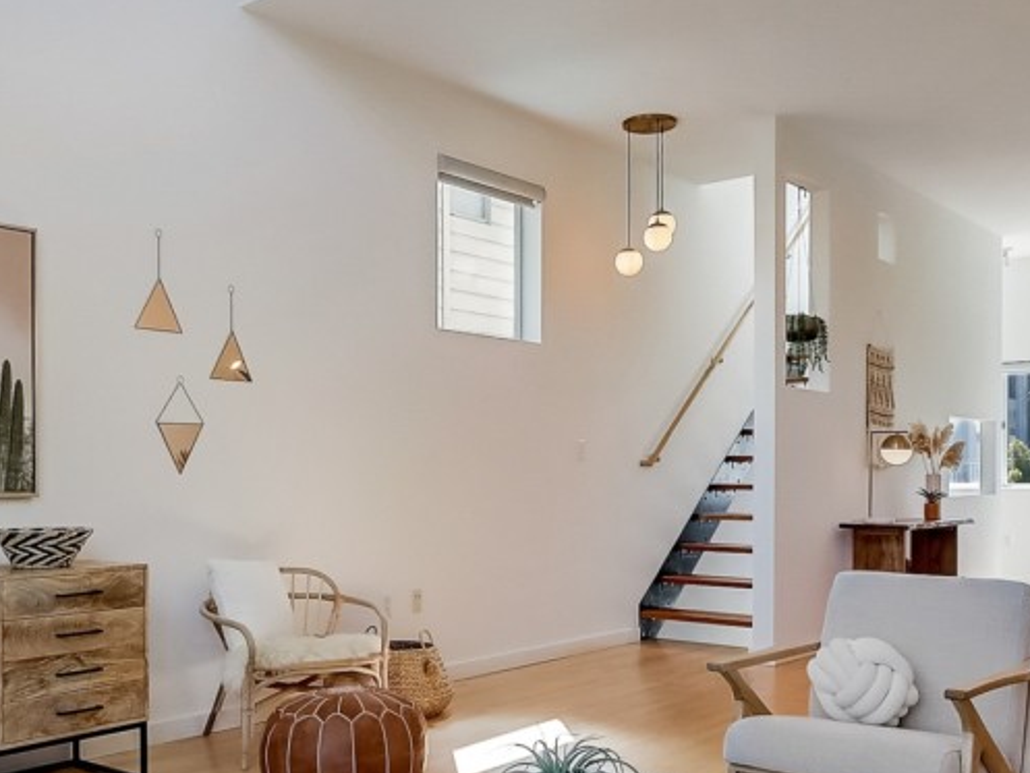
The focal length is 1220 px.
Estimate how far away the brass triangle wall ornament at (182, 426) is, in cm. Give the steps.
Edge pixels: (181, 378), (180, 473)
True size ≈ 38.7 cm
Size in the image = √((181 - 180)² + (473 - 378)²) = 95 px
Depth = focal length · true size / size in the image = 1220 · 38.7 / 95 = 497.0 cm
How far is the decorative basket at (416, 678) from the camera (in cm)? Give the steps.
Edge pixels: (404, 638), (433, 722)
True size ≈ 39.0 cm
Size in the image = √((433 - 404)² + (722 - 638)²) = 89 px
Depth = focal length · true size / size in the image = 1220 · 39.0 / 89 = 534.6 cm
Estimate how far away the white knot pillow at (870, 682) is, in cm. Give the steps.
Edge pixels: (809, 680), (915, 680)
True size ≈ 29.9 cm
Size in the image = 915 - 809 = 106 px
Depth = focal length · true size / size in the image = 1220 · 29.9 / 106 = 344.1 cm
